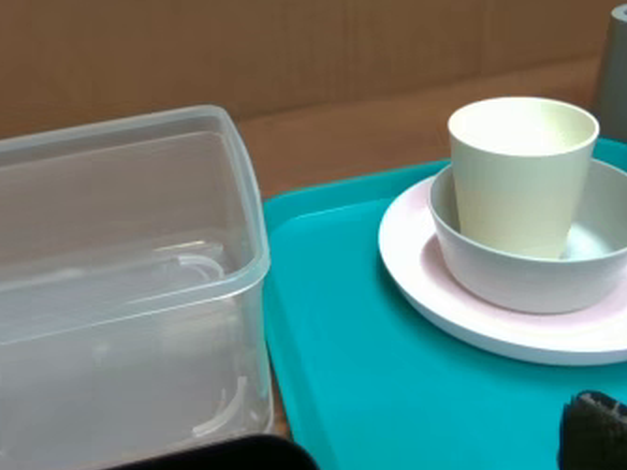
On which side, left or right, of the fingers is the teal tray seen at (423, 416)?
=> Right, as far as I can tell.
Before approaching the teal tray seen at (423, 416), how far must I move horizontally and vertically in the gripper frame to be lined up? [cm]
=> The gripper should go 7.2 cm right and 14.6 cm down.
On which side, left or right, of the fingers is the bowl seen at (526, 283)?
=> Right, as far as I can tell.
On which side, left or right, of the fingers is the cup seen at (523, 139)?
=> Right, as far as I can tell.
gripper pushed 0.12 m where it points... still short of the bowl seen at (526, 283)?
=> Yep
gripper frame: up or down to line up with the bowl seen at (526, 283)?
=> To aim directly at the bowl seen at (526, 283), the end effector must shift, in its own frame, down.
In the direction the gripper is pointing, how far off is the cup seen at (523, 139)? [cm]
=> 24.7 cm along the approach axis.
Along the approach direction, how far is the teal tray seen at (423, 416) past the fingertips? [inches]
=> The teal tray seen at (423, 416): 5.6 in.
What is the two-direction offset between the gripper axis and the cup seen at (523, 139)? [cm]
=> To center the cup seen at (523, 139) on the tool axis, the gripper moves 13.9 cm right and 4.6 cm down.
